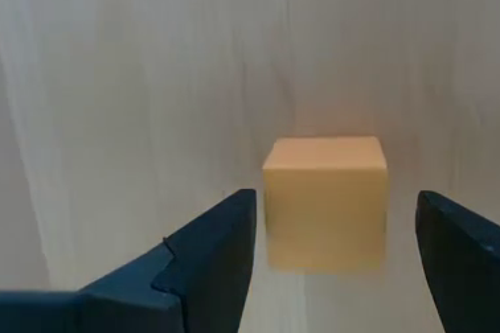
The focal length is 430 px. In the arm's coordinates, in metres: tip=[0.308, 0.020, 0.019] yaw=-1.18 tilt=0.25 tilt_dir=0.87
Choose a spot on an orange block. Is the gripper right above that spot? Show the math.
Orange block: at (323, 201)
Where the gripper would land: (338, 212)
Gap right in the image ≈ -0.004 m
Gap up in the image ≈ 0.004 m
Image right, in the arm's axes = (cos(yaw), sin(yaw)) = (cos(-1.18), sin(-1.18)) = (0.381, -0.925)
Image up, in the arm's axes = (-sin(yaw), cos(yaw)) = (0.925, 0.381)
Move = gap right * image right + gap up * image up = -0.004 * (0.381, -0.925) + 0.004 * (0.925, 0.381) = (0.002, 0.005) m
New position = tip + move = (0.308, 0.020) + (0.002, 0.005) = (0.310, 0.025) m
Distance to move = sqrt(0.002^2 + 0.005^2) = 0.005 m
Lined up (within 0.02 m)? 0.005 < 0.02, so yes
